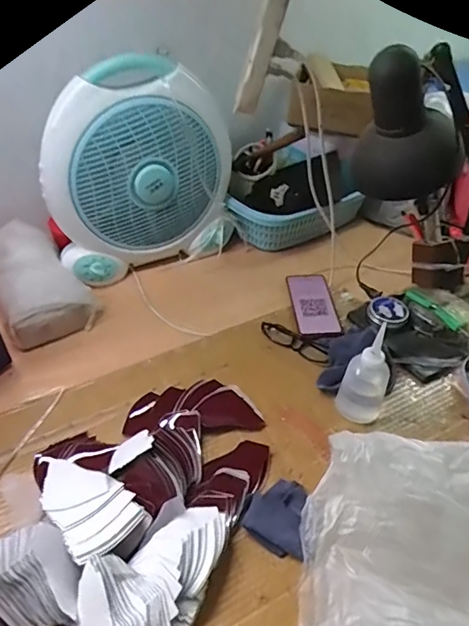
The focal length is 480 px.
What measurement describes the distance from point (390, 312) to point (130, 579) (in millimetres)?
577

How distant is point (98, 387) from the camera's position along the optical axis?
75.4 centimetres

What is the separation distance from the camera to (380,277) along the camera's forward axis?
103.3 cm

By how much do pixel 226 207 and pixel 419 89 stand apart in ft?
1.488

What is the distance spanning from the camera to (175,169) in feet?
2.789

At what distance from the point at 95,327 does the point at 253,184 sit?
441mm

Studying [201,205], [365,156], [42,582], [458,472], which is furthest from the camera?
[201,205]

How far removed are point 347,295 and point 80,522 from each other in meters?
0.612

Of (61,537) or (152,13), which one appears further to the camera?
(152,13)

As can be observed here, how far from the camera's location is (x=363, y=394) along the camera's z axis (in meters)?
0.695

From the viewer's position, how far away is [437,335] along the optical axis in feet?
2.671

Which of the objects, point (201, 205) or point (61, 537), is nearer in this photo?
point (61, 537)

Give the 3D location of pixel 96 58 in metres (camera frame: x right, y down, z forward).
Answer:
(-0.242, -0.447, 0.851)

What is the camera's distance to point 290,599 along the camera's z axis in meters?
0.539

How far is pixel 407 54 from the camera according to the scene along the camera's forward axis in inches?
23.09

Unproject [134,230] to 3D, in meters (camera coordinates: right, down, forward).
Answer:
(-0.188, -0.155, 0.906)

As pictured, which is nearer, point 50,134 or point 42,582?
point 42,582

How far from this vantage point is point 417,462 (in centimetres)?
57.7

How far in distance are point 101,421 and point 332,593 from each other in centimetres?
38.8

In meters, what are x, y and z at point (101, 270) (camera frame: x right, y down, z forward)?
(-0.253, -0.082, 0.921)

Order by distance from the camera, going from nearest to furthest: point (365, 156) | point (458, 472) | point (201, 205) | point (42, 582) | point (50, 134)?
point (42, 582) < point (458, 472) < point (365, 156) < point (50, 134) < point (201, 205)

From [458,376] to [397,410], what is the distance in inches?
5.41

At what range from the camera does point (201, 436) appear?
0.679 meters
